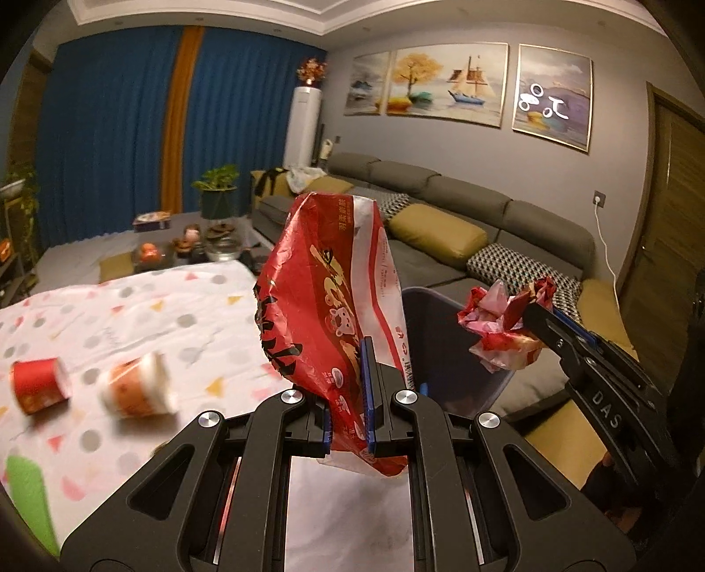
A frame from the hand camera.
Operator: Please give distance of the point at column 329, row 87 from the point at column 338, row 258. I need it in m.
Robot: 3.60 meters.
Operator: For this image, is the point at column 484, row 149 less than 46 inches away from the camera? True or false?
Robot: False.
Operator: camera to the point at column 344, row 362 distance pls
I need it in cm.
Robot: 10 centimeters.
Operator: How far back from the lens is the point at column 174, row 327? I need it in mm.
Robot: 332 millimeters.
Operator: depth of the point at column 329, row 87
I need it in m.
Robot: 2.78 meters.
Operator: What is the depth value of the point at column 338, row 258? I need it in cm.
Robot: 14 centimeters.
